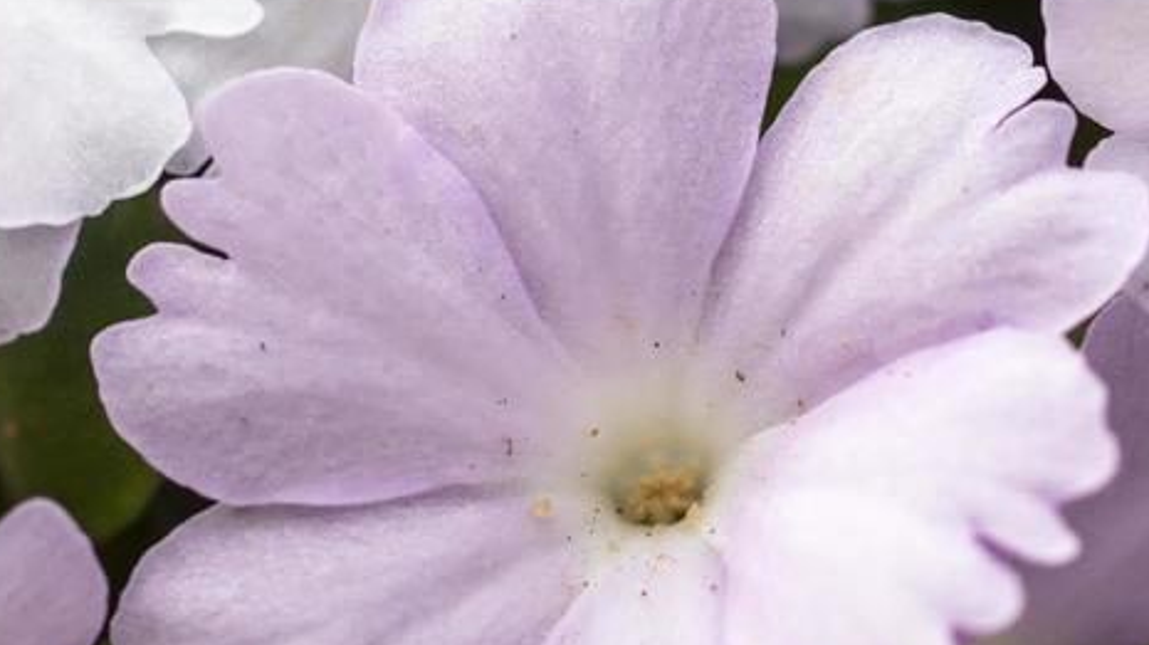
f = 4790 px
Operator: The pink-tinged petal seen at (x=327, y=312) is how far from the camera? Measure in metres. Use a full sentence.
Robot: The estimated depth of the pink-tinged petal seen at (x=327, y=312) from the camera is 0.124m.
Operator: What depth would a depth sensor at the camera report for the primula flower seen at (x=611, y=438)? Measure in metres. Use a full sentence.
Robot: The primula flower seen at (x=611, y=438) has a depth from the camera of 0.127m.
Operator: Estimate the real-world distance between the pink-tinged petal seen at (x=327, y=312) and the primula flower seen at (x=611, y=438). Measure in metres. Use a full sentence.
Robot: distance from the pink-tinged petal seen at (x=327, y=312) to the primula flower seen at (x=611, y=438) is roughly 0.009m
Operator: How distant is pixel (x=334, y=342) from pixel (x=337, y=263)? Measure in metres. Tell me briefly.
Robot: A string stretched from pixel (x=337, y=263) to pixel (x=334, y=342) would measure 0.002m.
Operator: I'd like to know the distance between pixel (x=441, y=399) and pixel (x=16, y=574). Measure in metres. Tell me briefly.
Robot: A string stretched from pixel (x=441, y=399) to pixel (x=16, y=574) would measure 0.012m.
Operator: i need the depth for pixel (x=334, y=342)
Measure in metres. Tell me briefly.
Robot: Pixel (x=334, y=342) appears at a camera distance of 0.124m.
